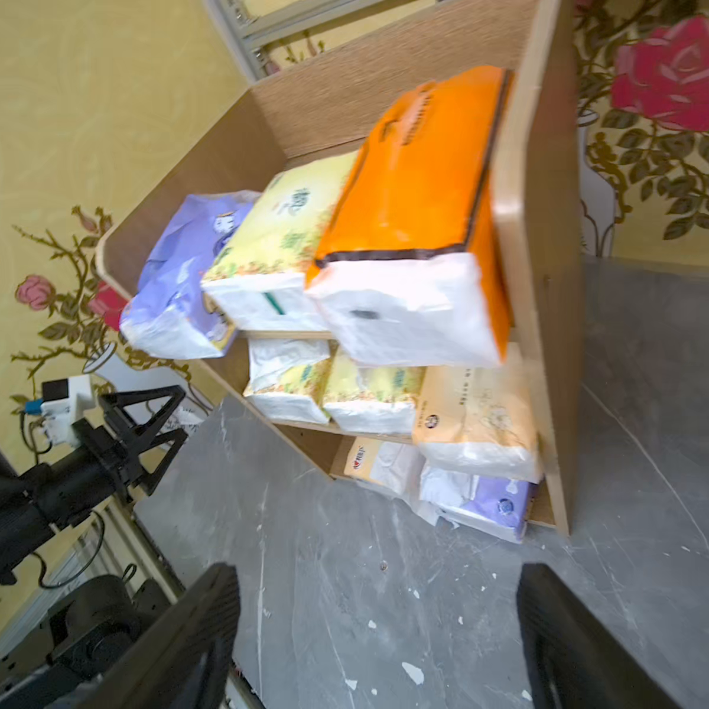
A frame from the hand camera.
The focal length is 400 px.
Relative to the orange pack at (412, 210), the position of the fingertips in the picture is lower.
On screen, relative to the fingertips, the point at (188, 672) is lower.
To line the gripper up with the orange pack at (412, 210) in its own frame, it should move 1.6 cm right and 6.4 cm up.
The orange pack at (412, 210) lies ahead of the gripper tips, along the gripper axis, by 11.4 cm.
